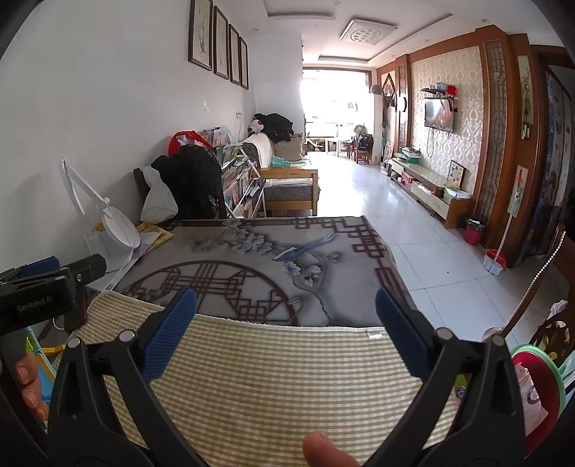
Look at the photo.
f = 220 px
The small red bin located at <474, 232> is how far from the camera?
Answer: about 164.3 cm
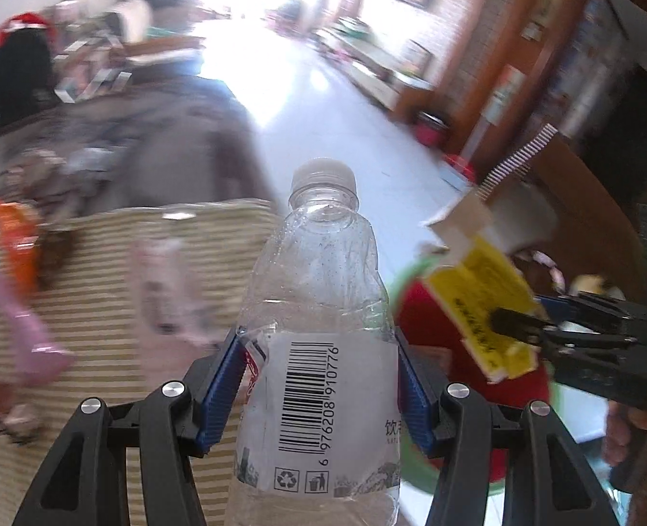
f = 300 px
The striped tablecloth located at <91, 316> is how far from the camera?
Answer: about 22.2 cm
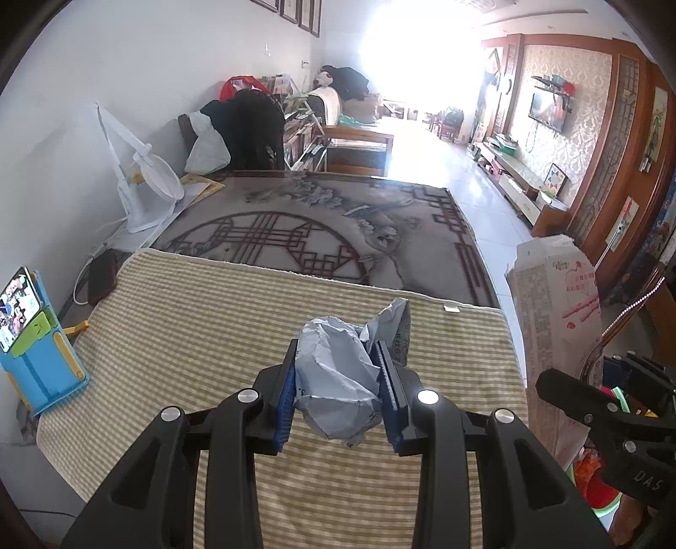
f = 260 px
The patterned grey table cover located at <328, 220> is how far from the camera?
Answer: about 53.6 cm
